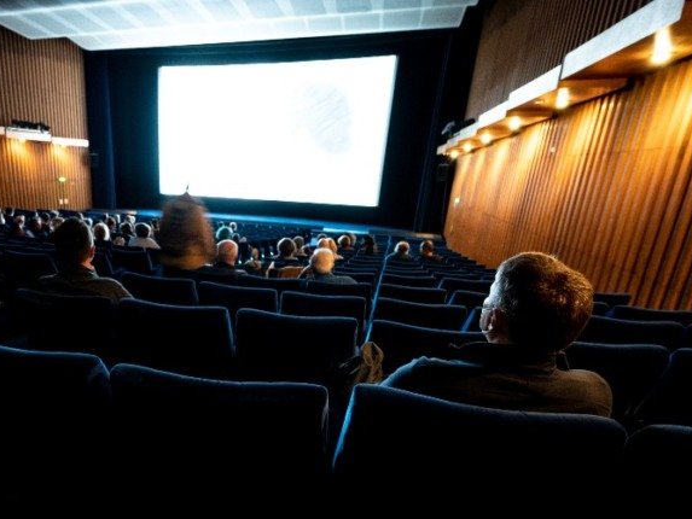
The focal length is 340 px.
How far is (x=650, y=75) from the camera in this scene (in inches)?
184

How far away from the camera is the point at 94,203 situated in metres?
17.9

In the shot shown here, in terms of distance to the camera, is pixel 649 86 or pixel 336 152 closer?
pixel 649 86

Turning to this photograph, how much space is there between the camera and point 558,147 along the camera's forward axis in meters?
6.81

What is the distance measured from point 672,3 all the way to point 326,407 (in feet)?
15.1

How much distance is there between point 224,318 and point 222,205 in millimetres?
16607

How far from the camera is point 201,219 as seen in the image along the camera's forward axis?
3257mm

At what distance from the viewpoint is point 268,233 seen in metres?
12.7

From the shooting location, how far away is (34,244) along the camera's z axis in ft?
16.5

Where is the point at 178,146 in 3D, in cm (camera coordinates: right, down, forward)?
(-799, -540, 1643)

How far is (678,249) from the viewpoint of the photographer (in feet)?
12.7

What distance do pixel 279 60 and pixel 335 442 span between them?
55.2 ft

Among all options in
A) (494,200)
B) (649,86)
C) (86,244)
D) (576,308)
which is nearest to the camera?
(576,308)

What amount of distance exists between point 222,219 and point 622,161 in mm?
14207

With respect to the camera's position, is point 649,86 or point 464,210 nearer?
point 649,86

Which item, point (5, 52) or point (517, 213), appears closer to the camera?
point (517, 213)

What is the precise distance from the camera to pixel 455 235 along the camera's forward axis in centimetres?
1280

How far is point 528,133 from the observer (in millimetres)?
8174

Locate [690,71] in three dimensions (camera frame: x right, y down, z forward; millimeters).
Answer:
(4255, -2321, 4028)

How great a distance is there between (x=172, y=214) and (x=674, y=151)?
588 centimetres

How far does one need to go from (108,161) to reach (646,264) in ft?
70.7

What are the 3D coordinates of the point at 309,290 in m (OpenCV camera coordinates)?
(-0.34, 0.29, 3.19)

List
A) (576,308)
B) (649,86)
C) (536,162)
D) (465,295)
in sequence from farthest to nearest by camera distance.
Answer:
(536,162)
(649,86)
(465,295)
(576,308)
